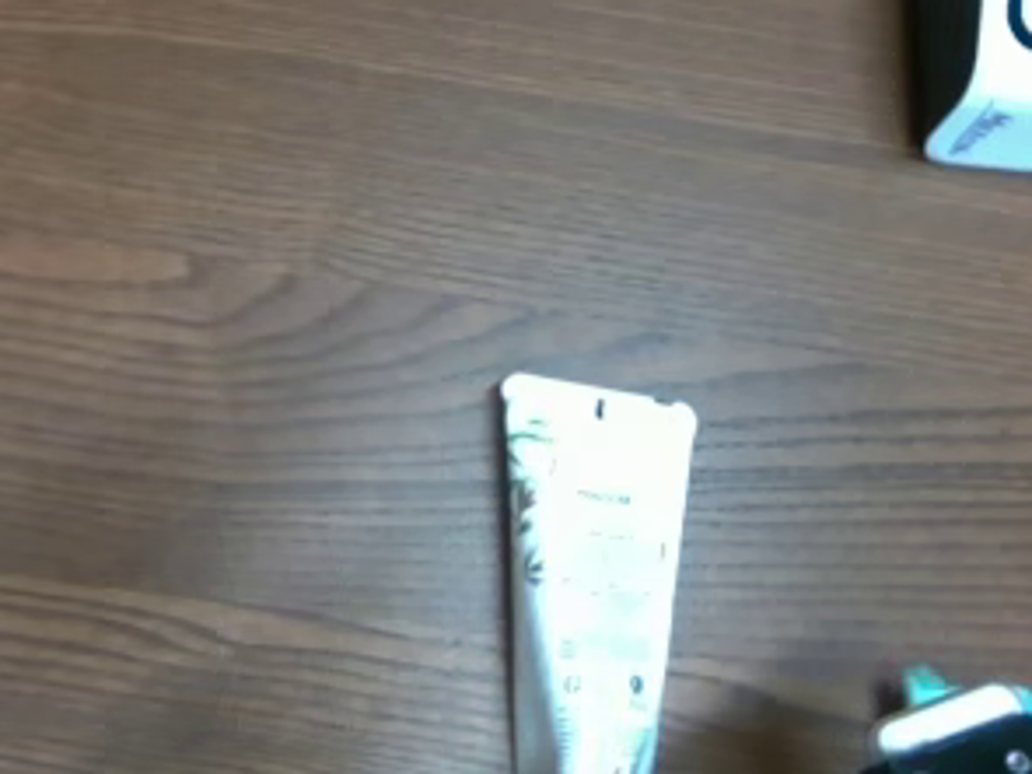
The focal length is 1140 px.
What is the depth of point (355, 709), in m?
0.394
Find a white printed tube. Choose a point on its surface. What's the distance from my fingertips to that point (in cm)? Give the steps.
Where the fingertips would meet: at (435, 647), depth ≈ 9.5 cm
White printed tube: at (599, 439), depth ≈ 42.1 cm
Ahead = object depth - fingertip depth = 42.1 - 9.5 = 32.6 cm
Right of the fingertips ≈ 5.7 cm
Down from the fingertips ≈ 3.8 cm
Straight-line distance = √(ahead² + right² + down²) = √(32.6² + 5.7² + 3.8²) = 33.3 cm
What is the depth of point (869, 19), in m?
0.498
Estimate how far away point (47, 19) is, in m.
0.458
